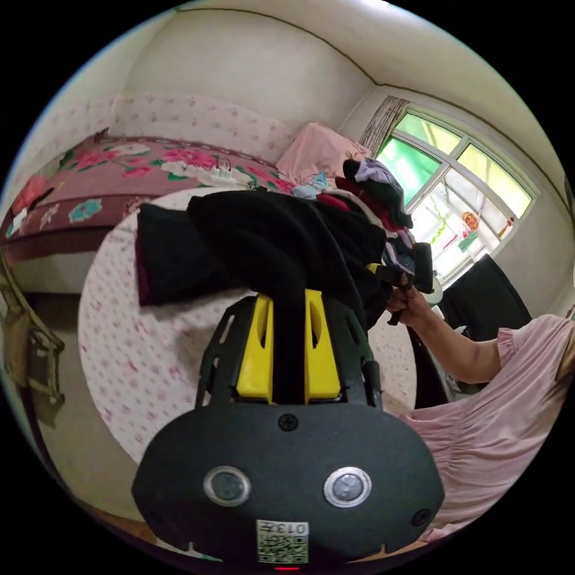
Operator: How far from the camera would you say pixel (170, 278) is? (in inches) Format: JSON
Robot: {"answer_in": 13.0}
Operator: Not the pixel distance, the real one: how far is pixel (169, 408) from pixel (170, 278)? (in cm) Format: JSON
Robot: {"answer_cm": 28.2}
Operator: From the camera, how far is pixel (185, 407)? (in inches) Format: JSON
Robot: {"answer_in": 10.1}
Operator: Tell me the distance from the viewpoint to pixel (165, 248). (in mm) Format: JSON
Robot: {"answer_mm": 335}
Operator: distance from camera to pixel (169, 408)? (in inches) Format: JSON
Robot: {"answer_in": 9.4}
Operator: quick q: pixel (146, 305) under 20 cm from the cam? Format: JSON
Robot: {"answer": false}
